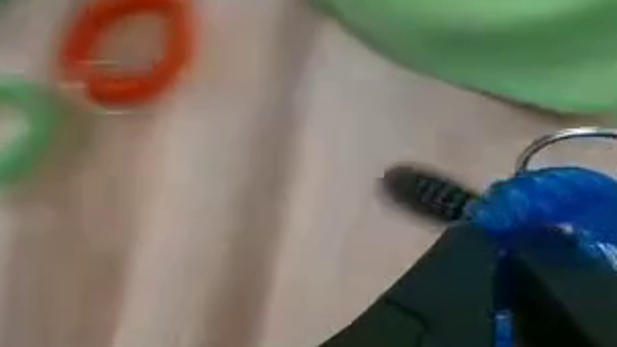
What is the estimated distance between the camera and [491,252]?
0.287 feet

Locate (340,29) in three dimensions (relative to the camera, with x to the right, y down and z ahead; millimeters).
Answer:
(16, -69, 317)

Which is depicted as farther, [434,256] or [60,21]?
[60,21]

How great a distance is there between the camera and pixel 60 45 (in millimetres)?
304

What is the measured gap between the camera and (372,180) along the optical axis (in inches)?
11.86

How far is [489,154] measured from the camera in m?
0.308

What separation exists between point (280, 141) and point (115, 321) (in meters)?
0.099

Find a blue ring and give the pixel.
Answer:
(577, 227)

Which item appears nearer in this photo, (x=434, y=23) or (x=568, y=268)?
(x=568, y=268)

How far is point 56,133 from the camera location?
0.294 meters

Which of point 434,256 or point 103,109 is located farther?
point 103,109

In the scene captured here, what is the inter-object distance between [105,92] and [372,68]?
11.7 cm

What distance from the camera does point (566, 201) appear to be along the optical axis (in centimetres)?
10.2

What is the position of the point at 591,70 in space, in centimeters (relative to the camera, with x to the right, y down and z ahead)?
(13.6, -5.0, 30.1)

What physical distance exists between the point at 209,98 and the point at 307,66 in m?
0.047

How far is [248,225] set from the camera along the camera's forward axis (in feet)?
0.956

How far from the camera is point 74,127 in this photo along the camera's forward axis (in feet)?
0.969

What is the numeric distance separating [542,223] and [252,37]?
0.769 ft
